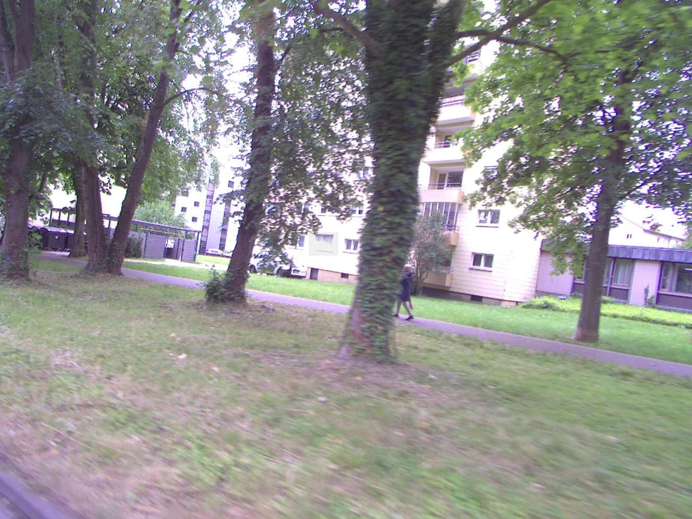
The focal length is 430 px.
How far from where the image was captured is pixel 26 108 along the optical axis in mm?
9252

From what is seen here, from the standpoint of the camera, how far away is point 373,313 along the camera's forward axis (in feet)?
18.8

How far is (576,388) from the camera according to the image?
6959 mm

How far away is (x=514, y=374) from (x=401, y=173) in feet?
13.6

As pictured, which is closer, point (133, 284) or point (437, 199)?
point (133, 284)

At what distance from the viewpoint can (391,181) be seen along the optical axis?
535 cm

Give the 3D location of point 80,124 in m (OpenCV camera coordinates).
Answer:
(-7.12, -3.48, 11.32)

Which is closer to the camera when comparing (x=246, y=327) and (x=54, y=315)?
(x=54, y=315)

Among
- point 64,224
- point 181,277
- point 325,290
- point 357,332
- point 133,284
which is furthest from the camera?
point 64,224

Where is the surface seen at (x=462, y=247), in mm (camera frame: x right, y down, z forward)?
(7380, -753, 27473)

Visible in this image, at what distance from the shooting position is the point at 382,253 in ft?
18.6

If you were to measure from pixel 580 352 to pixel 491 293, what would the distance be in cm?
1502

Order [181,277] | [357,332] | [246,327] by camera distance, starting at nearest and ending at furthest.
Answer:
[357,332], [246,327], [181,277]

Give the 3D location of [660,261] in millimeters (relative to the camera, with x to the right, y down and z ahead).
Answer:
(17824, 106, 24829)

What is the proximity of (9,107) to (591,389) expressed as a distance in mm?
12446

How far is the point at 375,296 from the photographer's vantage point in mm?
5731

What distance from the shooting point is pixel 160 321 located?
26.6 ft

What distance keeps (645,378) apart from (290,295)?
11.8 m

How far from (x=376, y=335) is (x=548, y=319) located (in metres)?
16.9

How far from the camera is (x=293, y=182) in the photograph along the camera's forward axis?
9.13 meters

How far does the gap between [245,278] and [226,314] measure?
1640 millimetres

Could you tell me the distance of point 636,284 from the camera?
25.4m
